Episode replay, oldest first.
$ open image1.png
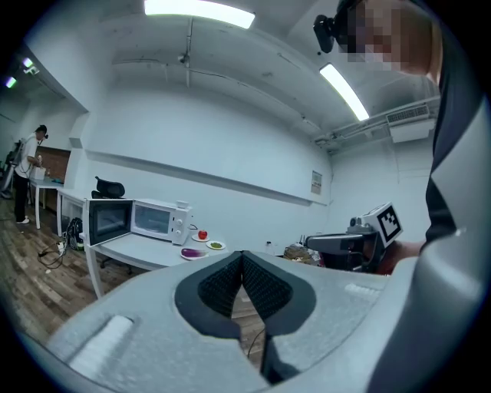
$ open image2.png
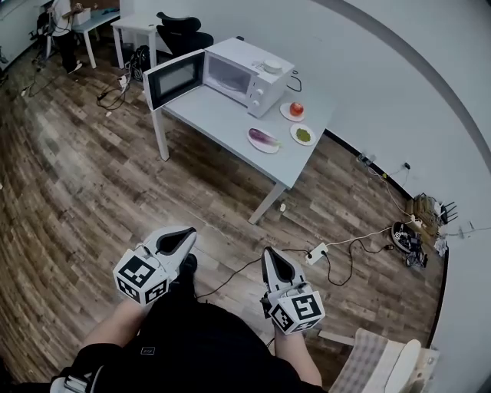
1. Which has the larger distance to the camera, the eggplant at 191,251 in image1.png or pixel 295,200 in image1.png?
pixel 295,200 in image1.png
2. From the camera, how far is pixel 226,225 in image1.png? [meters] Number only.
2.01
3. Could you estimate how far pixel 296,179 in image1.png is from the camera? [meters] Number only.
2.43
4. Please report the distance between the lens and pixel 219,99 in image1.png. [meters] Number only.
1.84
